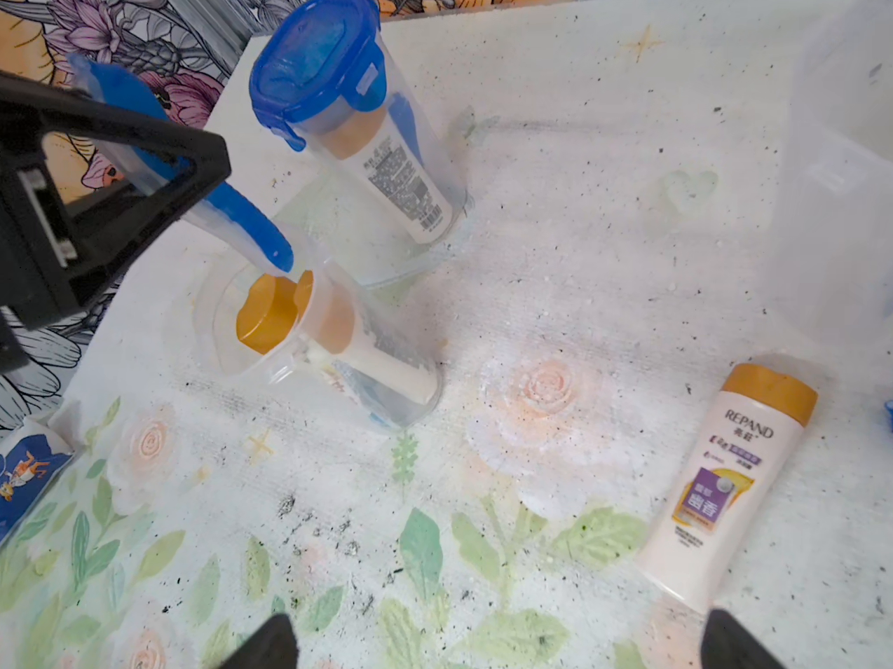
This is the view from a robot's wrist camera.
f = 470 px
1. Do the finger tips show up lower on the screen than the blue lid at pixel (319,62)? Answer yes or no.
Yes
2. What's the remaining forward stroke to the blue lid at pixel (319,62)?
24.1 cm
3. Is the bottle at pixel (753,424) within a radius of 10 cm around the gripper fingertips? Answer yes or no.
No
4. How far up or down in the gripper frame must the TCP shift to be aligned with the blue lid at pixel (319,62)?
11.0 cm up
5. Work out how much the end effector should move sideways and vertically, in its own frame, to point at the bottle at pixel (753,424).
12.9 cm right, 4.4 cm down
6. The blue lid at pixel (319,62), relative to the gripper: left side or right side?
Left
